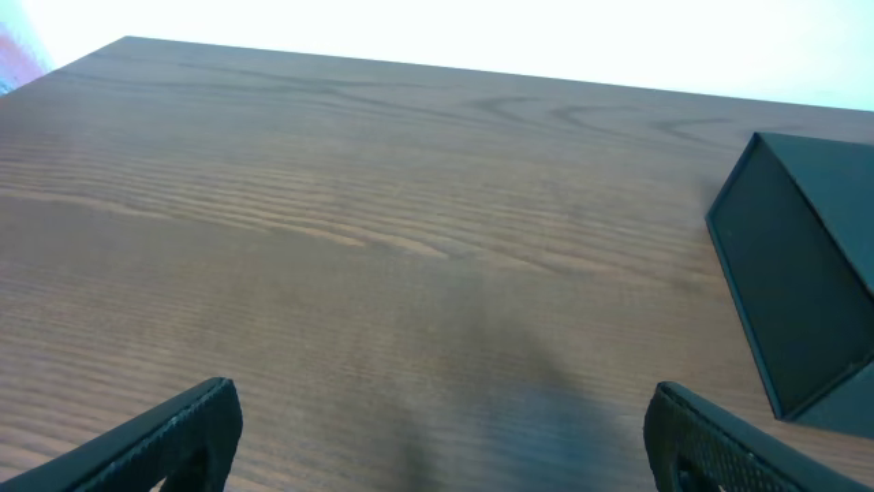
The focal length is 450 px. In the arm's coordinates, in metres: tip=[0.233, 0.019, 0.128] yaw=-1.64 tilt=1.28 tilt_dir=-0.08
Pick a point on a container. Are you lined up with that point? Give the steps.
Container: pixel (799, 280)
Going straight down, the gripper lands: below the image
Offset right in the image ≈ 0.203 m
Offset up in the image ≈ 0.119 m
Image right, in the arm's axes = (cos(yaw), sin(yaw)) = (cos(-1.64), sin(-1.64)) = (-0.069, -0.998)
Image up, in the arm's axes = (-sin(yaw), cos(yaw)) = (0.998, -0.069)
Move = offset right × image right + offset up × image up = 0.203 × (-0.069, -0.998) + 0.119 × (0.998, -0.069) = (0.105, -0.211) m
Goal = tip + move = (0.233, 0.019) + (0.105, -0.211) = (0.338, -0.192) m
Distance to move = √(0.105² + (-0.211)²) = 0.236 m
Lined up (within 0.02 m)? 0.236 ≥ 0.02, so no
